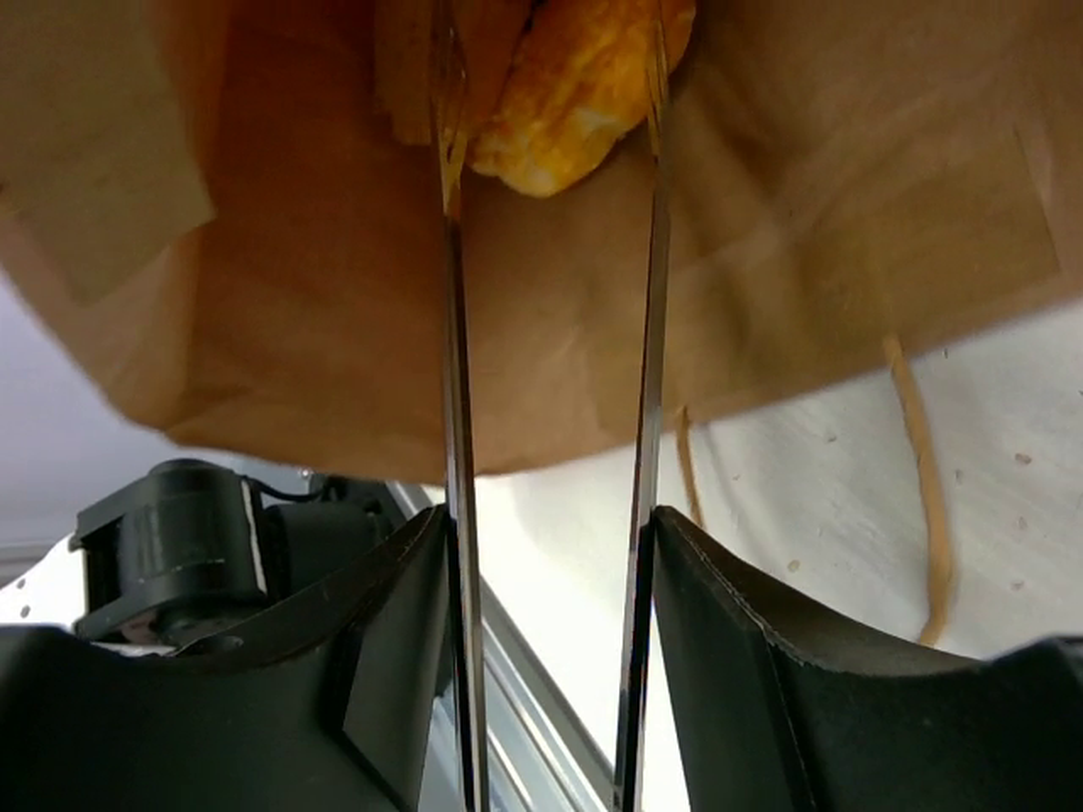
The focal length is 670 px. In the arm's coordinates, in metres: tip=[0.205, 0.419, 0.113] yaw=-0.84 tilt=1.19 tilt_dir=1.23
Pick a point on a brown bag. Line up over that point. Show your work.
Brown bag: at (877, 156)
Where the gripper would land: (788, 487)
Offset right in the picture ≈ 0.037 m
Offset up in the picture ≈ 0.093 m
Picture right, in the arm's axes = (cos(yaw), sin(yaw)) = (cos(-0.84), sin(-0.84)) = (0.667, -0.745)
Picture up, in the arm's axes = (-sin(yaw), cos(yaw)) = (0.745, 0.667)
Move = offset right × picture right + offset up × picture up = 0.037 × (0.667, -0.745) + 0.093 × (0.745, 0.667) = (0.094, 0.034) m
Goal = tip + move = (0.205, 0.419) + (0.094, 0.034) = (0.299, 0.453) m
Distance to move = √(0.094² + 0.034²) = 0.100 m
Lined up to begin with (within 0.02 m)? 0.100 ≥ 0.02, so no
